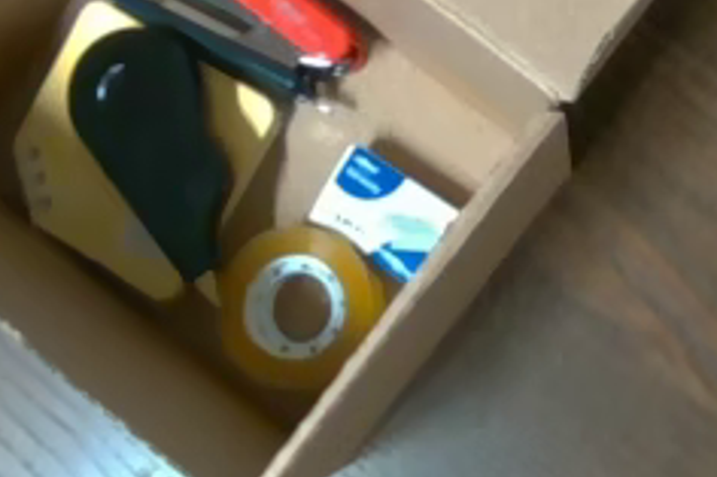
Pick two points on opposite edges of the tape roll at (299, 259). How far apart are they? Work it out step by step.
True span ≈ 5.7 cm
Edges: (242, 370), (343, 241)
Apparent span = √((343 − 242)² + (370 − 241)²) = 164 px
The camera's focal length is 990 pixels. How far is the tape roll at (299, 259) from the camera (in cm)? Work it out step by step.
Distance from the camera = focal length × true span / apparent span = 990 × 5.7 / 164 = 34.4 cm
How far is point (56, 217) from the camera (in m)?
0.349
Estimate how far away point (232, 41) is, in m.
0.333
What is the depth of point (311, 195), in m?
0.347
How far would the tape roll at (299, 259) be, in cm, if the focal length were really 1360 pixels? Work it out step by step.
Distance from the camera = focal length × true span / apparent span = 1360 × 5.7 / 164 = 47.3 cm
